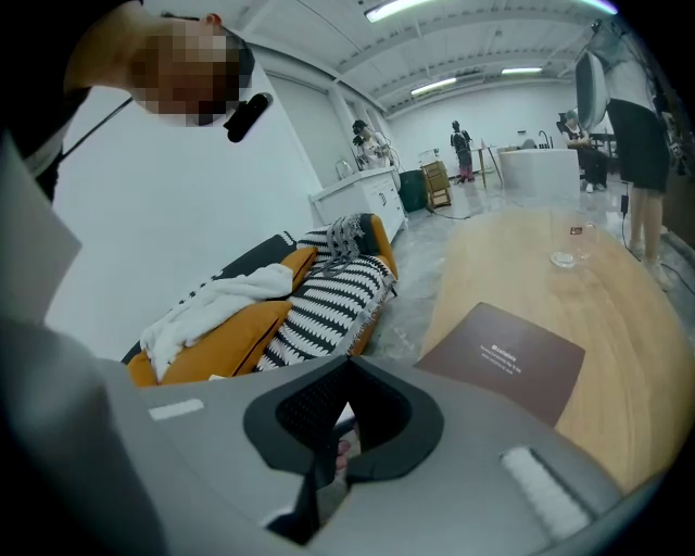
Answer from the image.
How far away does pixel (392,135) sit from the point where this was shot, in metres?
3.624 metres.

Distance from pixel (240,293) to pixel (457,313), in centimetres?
64.7 centimetres.

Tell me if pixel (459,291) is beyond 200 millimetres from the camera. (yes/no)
Yes.

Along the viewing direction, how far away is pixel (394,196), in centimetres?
165.9 centimetres.

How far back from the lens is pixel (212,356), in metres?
0.336 metres.

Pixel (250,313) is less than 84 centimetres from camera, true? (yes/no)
Yes.

